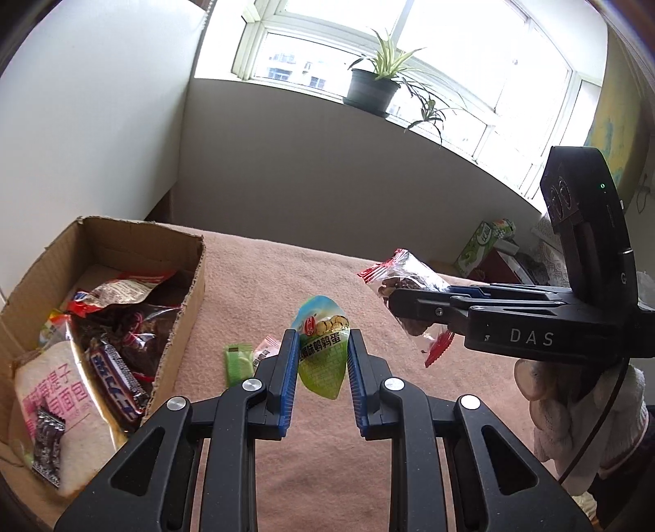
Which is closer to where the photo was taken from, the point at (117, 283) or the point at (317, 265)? It looks like the point at (117, 283) is nearer.
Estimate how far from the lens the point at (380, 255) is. 0.893 m, roughly.
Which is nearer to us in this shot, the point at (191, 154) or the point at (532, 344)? That would be the point at (532, 344).
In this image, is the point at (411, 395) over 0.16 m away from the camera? No.
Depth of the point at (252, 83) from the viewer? The depth is 0.479 m.
